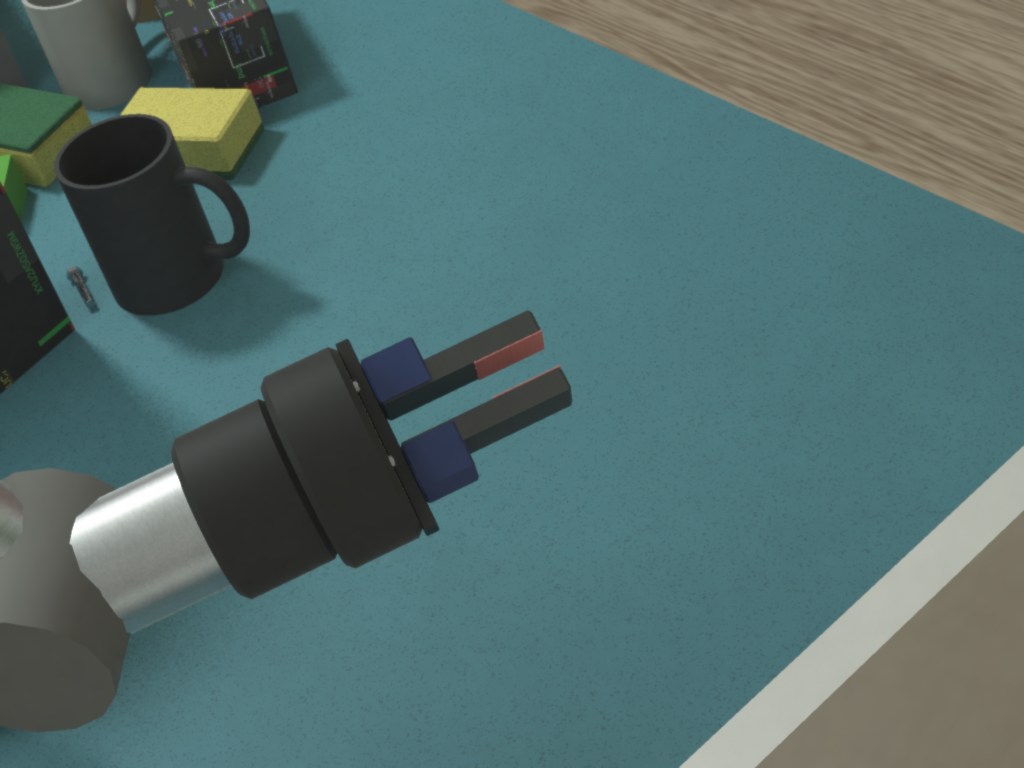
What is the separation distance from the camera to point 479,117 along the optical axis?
111.1 centimetres

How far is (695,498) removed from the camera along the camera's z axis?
83.7 centimetres

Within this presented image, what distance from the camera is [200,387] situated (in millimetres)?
969

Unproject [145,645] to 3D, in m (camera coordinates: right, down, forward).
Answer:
(-0.184, 0.132, 0.837)

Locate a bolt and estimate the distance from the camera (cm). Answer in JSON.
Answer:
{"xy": [80, 285], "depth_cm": 104.9}

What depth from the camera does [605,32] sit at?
2.493 meters

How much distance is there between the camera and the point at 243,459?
63.1 centimetres

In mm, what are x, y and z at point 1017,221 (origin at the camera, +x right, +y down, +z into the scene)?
(615, -198, 2025)

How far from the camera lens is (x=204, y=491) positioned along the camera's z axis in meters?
0.627

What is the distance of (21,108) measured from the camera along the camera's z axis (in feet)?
3.808

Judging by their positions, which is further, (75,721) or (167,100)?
(167,100)

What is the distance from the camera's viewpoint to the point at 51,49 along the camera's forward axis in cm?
117.9

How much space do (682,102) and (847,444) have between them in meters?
0.323

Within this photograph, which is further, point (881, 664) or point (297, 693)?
point (297, 693)

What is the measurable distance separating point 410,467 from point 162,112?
0.556 meters

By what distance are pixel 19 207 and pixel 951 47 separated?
5.068ft

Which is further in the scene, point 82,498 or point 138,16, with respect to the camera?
point 138,16

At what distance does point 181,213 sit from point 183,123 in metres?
0.138

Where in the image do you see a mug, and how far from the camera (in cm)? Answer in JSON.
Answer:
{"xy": [147, 213], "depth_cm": 97.5}
